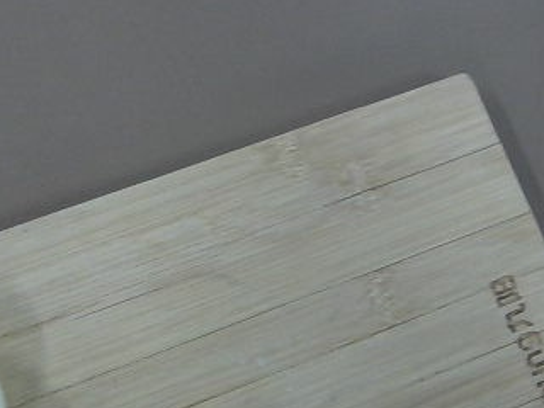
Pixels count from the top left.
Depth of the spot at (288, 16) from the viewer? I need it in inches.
Looks like 13.7 inches.
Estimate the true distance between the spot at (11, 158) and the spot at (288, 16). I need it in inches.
Roughly 5.2 inches.
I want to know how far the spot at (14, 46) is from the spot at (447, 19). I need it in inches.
My estimate is 7.4 inches.
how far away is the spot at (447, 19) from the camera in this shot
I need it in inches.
The spot at (447, 19) sits about 13.7 inches away.
